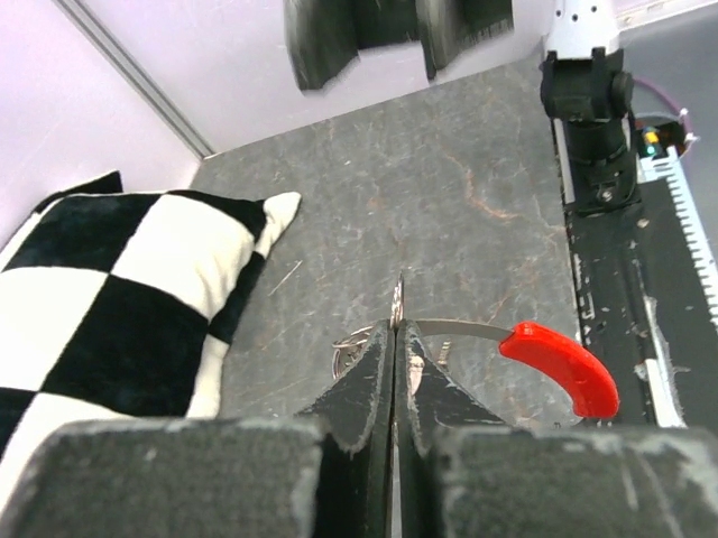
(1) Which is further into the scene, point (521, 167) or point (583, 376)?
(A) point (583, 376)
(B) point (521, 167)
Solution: (B)
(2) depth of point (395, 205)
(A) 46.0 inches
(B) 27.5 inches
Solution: (B)
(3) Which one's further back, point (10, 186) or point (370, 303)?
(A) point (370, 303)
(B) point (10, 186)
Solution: (B)
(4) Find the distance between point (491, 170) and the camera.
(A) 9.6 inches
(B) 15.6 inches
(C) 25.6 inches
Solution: (C)
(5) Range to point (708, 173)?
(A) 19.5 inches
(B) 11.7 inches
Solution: (A)
